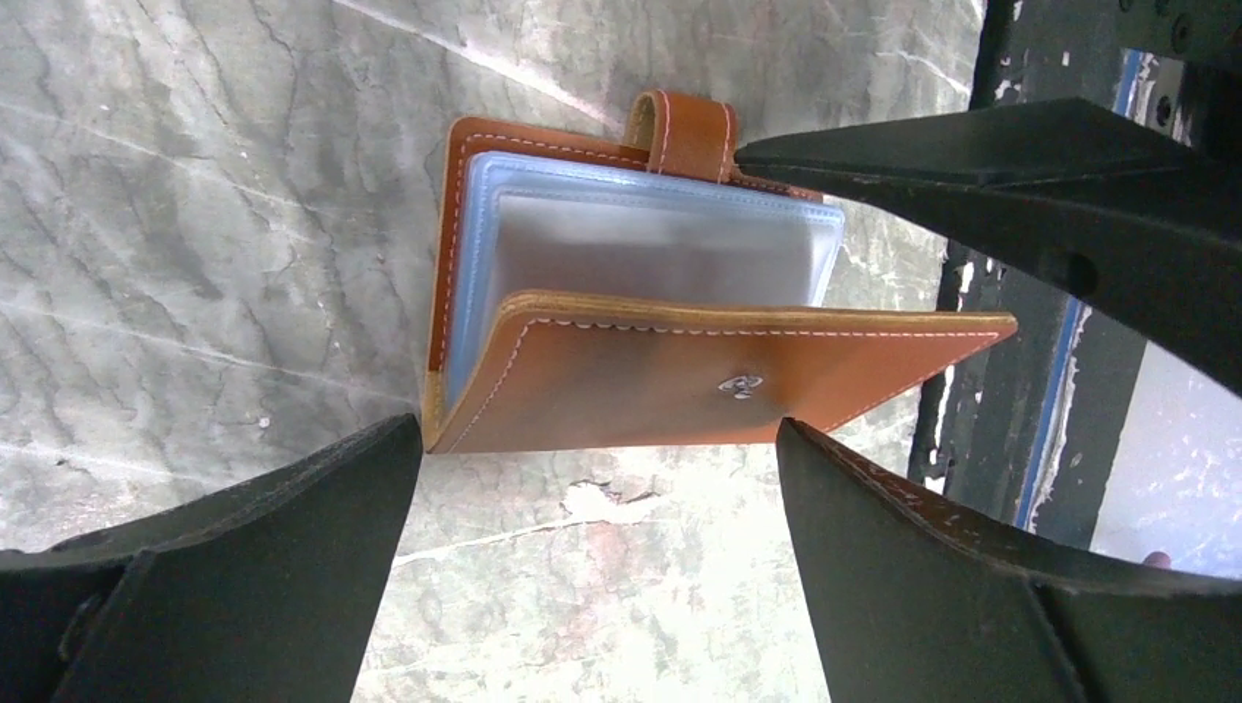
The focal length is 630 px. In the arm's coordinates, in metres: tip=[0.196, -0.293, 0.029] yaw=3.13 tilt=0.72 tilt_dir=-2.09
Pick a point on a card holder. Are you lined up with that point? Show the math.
Card holder: at (601, 369)
Spot straight below the gripper: (593, 429)
Gap right in the image ≈ -0.013 m
Gap up in the image ≈ 0.027 m
Image right, in the arm's axes = (cos(yaw), sin(yaw)) = (cos(3.13), sin(3.13)) = (-1.000, 0.012)
Image up, in the arm's axes = (-sin(yaw), cos(yaw)) = (-0.012, -1.000)
Move = gap right × image right + gap up × image up = -0.013 × (-1.000, 0.012) + 0.027 × (-0.012, -1.000) = (0.013, -0.027) m
New position = tip + move = (0.196, -0.293) + (0.013, -0.027) = (0.209, -0.320) m
Length of the move = √(0.013² + (-0.027)²) = 0.030 m
Lined up (within 0.02 m)? 0.030 ≥ 0.02, so no
